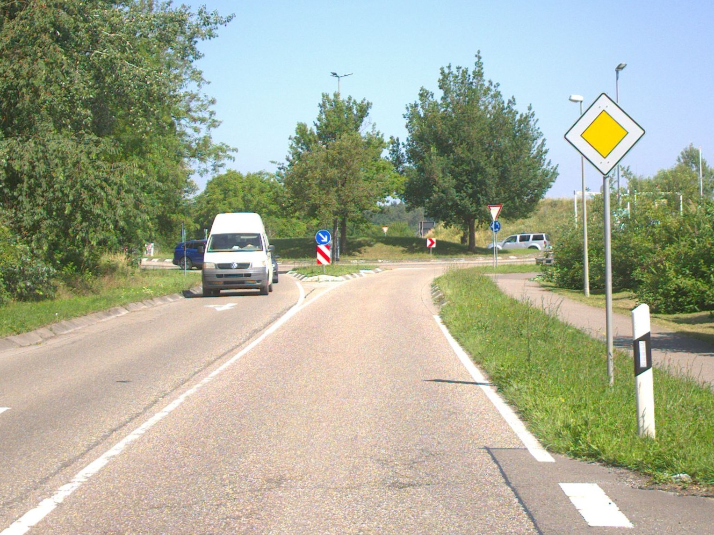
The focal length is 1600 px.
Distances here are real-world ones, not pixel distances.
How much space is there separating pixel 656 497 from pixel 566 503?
60 centimetres

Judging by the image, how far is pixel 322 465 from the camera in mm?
10678

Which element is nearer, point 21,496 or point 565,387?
point 21,496

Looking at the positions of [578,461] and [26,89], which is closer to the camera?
[578,461]

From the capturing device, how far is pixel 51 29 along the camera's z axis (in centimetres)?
4214

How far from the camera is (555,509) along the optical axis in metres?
9.05

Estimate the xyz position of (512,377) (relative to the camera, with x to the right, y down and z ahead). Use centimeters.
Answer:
(163, 115, 1675)

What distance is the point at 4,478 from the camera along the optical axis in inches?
400

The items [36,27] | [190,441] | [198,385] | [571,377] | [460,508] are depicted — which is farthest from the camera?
[36,27]

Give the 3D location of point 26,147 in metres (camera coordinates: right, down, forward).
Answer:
(-7.98, -2.88, 38.75)

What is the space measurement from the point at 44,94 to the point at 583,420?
28583 mm

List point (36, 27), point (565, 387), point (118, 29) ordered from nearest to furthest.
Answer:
point (565, 387) < point (36, 27) < point (118, 29)

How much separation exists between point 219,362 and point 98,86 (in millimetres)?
24011

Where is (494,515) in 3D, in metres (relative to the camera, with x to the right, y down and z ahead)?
(0.76, 1.36, 8.85)

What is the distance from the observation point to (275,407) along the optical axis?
14.3m

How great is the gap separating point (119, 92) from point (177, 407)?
3257 centimetres

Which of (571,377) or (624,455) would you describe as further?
(571,377)

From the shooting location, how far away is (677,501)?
9.48 m

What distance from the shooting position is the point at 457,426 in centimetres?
1280

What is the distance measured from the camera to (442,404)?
1446 cm

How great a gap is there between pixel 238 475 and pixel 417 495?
4.56 ft

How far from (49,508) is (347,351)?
40.0 feet

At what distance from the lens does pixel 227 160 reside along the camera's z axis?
69546 mm
